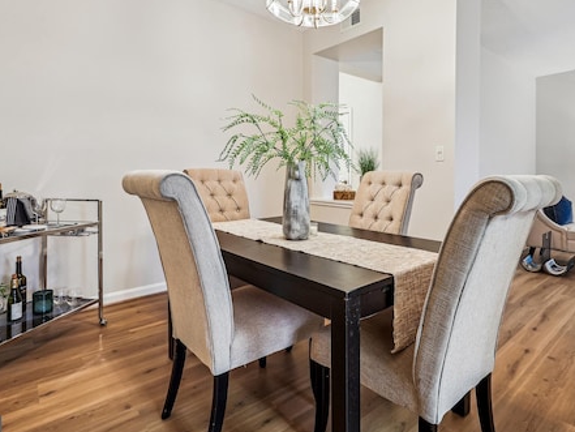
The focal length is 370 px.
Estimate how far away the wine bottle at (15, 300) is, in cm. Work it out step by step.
Edges: (14, 273), (14, 321)
Actual size ≈ 26.3 cm
Size in pixels = 321 - 273 = 48 px
Depth = focal length × actual size / size in pixels = 370 × 26.3 / 48 = 202.7 cm
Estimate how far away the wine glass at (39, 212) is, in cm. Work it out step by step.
Edges: (41, 199), (41, 224)
Actual size ≈ 15.1 cm
Size in pixels = 224 - 199 = 25 px
Depth = focal length × actual size / size in pixels = 370 × 15.1 / 25 = 223.5 cm
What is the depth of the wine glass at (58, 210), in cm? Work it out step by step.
Edges: (64, 199), (56, 224)
Actual size ≈ 16.1 cm
Size in pixels = √((64 - 56)² + (224 - 199)²) = 26 px
Depth = focal length × actual size / size in pixels = 370 × 16.1 / 26 = 229.1 cm
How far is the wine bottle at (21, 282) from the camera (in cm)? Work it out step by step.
Edges: (16, 256), (26, 304)
Actual size ≈ 28.4 cm
Size in pixels = √((26 - 16)² + (304 - 256)²) = 49 px
Depth = focal length × actual size / size in pixels = 370 × 28.4 / 49 = 214.4 cm
